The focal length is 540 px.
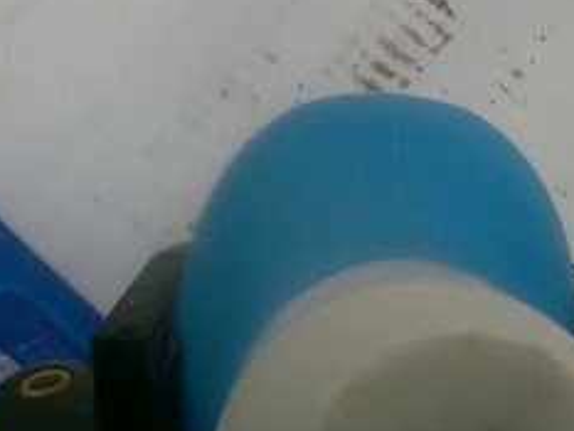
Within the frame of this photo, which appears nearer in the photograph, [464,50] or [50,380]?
[50,380]

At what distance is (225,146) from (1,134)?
0.13 m

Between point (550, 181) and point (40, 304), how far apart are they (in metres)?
0.28

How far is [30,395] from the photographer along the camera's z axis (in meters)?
0.07

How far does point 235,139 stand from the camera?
0.983 feet

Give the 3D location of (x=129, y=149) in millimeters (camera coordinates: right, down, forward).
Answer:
(-88, -37, 305)

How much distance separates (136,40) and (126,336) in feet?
0.85

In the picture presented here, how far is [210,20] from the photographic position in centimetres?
29.7

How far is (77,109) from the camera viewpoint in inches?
12.03

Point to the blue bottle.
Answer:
(375, 252)

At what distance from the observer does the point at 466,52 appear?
0.945 ft

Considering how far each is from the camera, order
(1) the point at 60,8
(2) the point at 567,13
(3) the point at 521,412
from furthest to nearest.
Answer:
(1) the point at 60,8 → (2) the point at 567,13 → (3) the point at 521,412

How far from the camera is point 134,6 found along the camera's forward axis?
0.30 meters

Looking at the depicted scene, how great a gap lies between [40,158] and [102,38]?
0.250 ft

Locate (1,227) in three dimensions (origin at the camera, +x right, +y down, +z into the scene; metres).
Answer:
(-0.161, 0.007, 0.305)

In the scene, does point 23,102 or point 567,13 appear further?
point 23,102

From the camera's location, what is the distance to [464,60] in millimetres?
288

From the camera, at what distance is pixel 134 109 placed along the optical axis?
303mm
